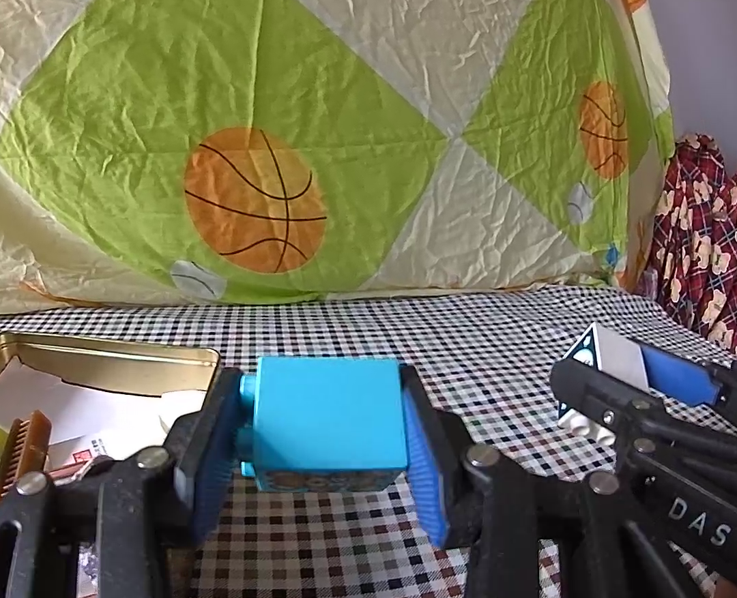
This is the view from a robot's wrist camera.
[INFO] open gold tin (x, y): (110, 352)
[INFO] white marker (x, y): White marker not found
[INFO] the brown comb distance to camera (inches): 6.0
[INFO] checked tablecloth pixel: (329, 590)
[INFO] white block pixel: (619, 359)
